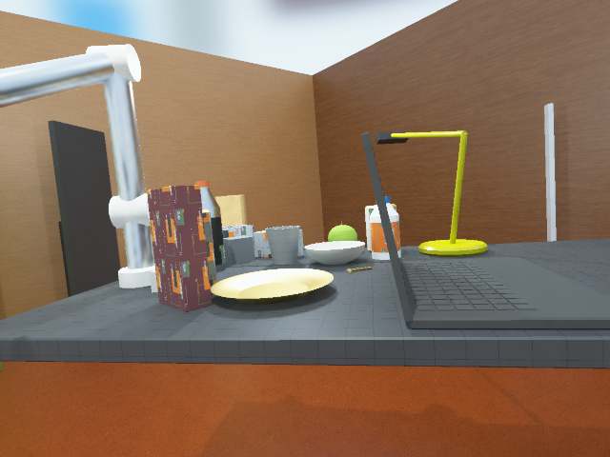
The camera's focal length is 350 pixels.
How much distance separates the camera from the plate at (272,285)? Measure in metres.
=> 0.569 meters.
What depth would a depth sensor at the camera report for pixel (599,326)? Measure in metres.
=> 0.314 meters.
I want to know how far the bottle at (378,233) is from the camera. Measure in metres.
=> 0.730 meters.
Tell me how far into the scene the cup at (283,244) sits, measured from the camera. Measure in metres.
=> 0.756 meters.
How far is the cup at (283,244) away from the bowl at (335,254)? Measure in metres.
=> 0.128 meters.
What's the depth to the bowl at (335,254)? Measure in metres.
=> 0.683 meters.
More than 4 meters between the camera and pixel (400,371)?
=> No.
